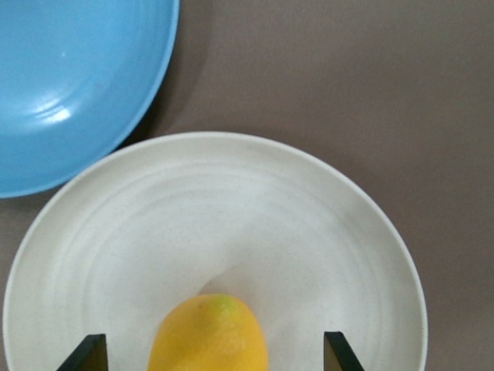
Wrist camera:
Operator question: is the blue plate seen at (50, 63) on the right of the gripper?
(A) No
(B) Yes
A
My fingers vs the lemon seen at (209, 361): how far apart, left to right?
left by 0.1in
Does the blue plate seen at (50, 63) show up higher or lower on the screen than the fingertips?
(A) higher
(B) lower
A
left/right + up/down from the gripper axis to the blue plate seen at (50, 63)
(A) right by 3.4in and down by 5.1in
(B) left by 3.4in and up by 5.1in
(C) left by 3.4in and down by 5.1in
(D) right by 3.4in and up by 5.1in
B
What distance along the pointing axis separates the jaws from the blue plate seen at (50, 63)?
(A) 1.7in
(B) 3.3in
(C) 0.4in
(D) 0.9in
A
